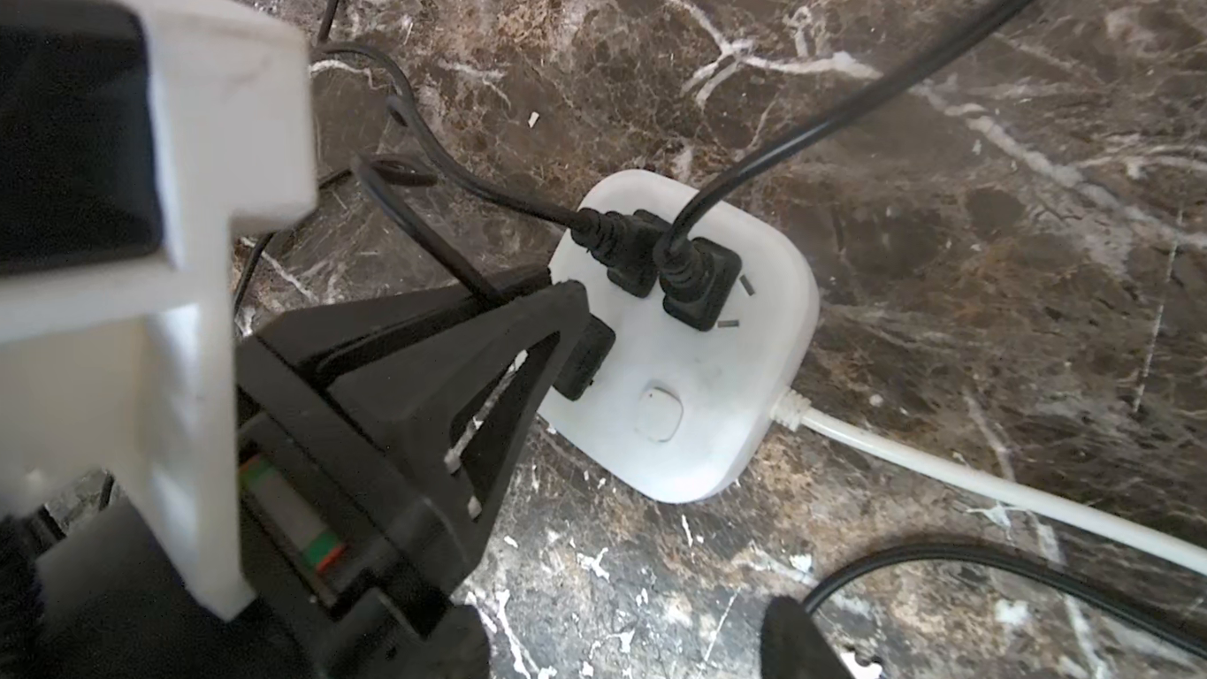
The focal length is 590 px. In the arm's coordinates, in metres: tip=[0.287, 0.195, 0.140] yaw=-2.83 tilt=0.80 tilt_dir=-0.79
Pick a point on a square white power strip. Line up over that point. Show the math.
Square white power strip: pixel (667, 420)
Spot straight below the gripper: (779, 532)
Gap right in the picture ≈ -0.030 m
Gap up in the picture ≈ 0.035 m
Picture right, in the arm's axes = (cos(yaw), sin(yaw)) = (cos(-2.83), sin(-2.83)) = (-0.952, -0.307)
Picture up, in the arm's axes = (-sin(yaw), cos(yaw)) = (0.307, -0.952)
Move = gap right × picture right + gap up × picture up = -0.030 × (-0.952, -0.307) + 0.035 × (0.307, -0.952) = (0.039, -0.024) m
Target = tip + move = (0.287, 0.195) + (0.039, -0.024) = (0.326, 0.171) m
Length of the move = √(0.039² + (-0.024)²) = 0.046 m
Already lined up (within 0.02 m)? 0.046 ≥ 0.02, so no
